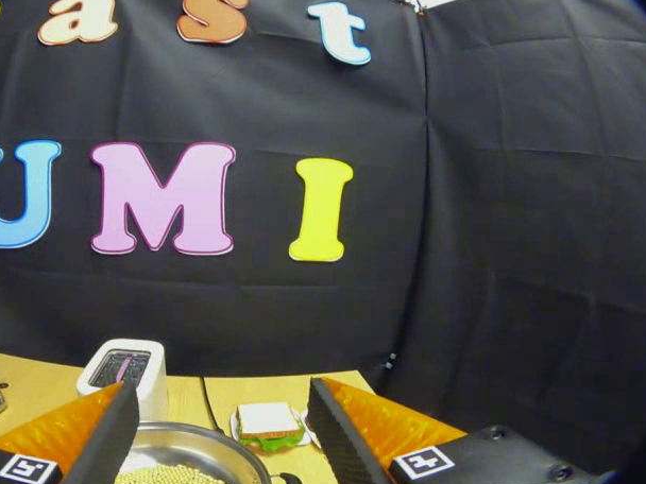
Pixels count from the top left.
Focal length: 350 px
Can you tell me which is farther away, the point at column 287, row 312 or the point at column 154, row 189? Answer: The point at column 287, row 312
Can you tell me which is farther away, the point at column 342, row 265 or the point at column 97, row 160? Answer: The point at column 342, row 265
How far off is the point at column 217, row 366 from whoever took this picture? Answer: 87.6 centimeters
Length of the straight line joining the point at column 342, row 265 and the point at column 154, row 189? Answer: 55.8 centimeters
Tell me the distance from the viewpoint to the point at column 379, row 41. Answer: 96.3 centimeters
